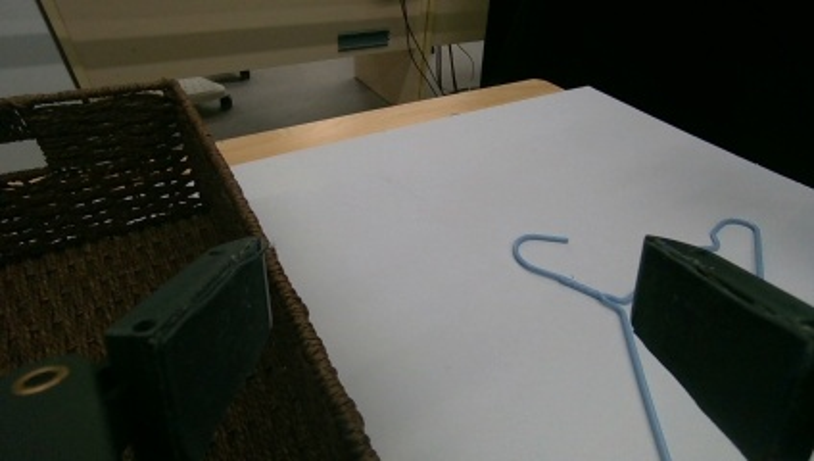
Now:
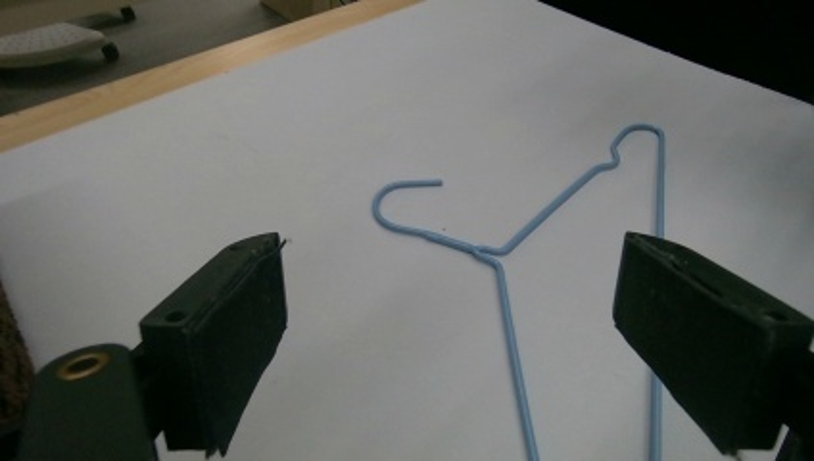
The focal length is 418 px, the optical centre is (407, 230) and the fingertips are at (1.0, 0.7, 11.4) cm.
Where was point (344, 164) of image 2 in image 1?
[486, 214]
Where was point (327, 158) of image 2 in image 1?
[471, 208]
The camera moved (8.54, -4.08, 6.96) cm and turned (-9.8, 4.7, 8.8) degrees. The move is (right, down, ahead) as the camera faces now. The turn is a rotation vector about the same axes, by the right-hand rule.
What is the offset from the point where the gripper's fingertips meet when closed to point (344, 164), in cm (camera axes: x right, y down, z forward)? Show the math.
Same point in image 1: (486, 214)
Lens distortion: small
Without the rotation = (486, 214) rotated by (9.8, -4.7, -8.8) degrees = (444, 133)
Disparity in x = 444 − 344 = 100 px
Pixels from centre = 444 − 407 = 37 px
Depth = (focal length × move right − pixels from centre × move ahead) / disparity = (418 × 8.54 − 37 × 6.96) / 100 = (3569.72 − 257.52) / 100 = 3312.2 / 100 = 33.1 cm
Right of the camera = (x − centre x) × depth / focal length = (344 − 407) × 33.1 / 418 = -5.0 cm
Down from the camera = (y − centre y) × depth / focal length = (164 − 230) × 33.1 / 418 = -5.2 cm
From the fingertips = (right, down, depth) − fingertips = (-5.0, -5.2, 33.1) − (1.0, 0.7, 11.4) = (-6.0, -5.9, 21.7) cm
Is that point where the fingertips would close? no
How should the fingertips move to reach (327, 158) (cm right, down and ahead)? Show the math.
Same point in image 1: (471, 208)
Lens distortion: small
Without the rotation = (471, 208) rotated by (9.8, -4.7, -8.8) degrees = (428, 129)
Disparity in x = 428 − 327 = 101 px
Pixels from centre = 428 − 407 = 21 px
Depth = (focal length × move right − pixels from centre × move ahead) / disparity = (418 × 8.54 − 21 × 6.96) / 101 = (3569.72 − 146.16) / 101 = 3423.56 / 101 = 33.9 cm
Right of the camera = (x − centre x) × depth / focal length = (327 − 407) × 33.9 / 418 = -6.5 cm
Down from the camera = (y − centre y) × depth / focal length = (158 − 230) × 33.9 / 418 = -5.8 cm
From the fingertips = (right, down, depth) − fingertips = (-6.5, -5.8, 33.9) − (1.0, 0.7, 11.4) = (-7.5, -6.5, 22.5) cm
Is that point where the fingertips would close? no
